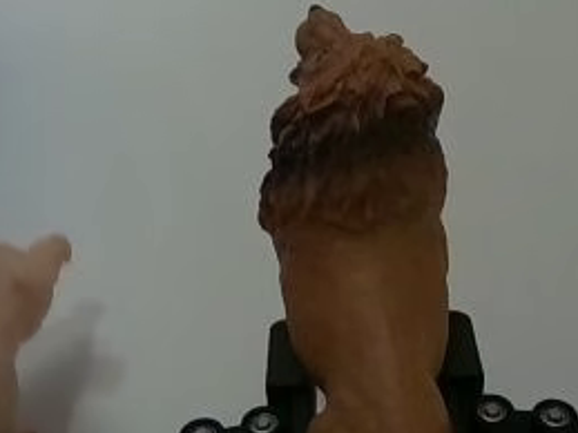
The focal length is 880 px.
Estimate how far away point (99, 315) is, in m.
0.216
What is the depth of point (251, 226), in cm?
23.7
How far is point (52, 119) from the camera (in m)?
0.259
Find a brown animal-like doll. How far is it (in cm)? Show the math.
Location: (353, 190)
Opposite edges: (279, 267), (446, 261)
Apparent span = sqrt((446 - 279)^2 + (267 - 261)^2) = 167 px
Physical span ≈ 2.8 cm
Depth = focal length * physical span / apparent span = 880 * 2.8 / 167 = 14.8 cm
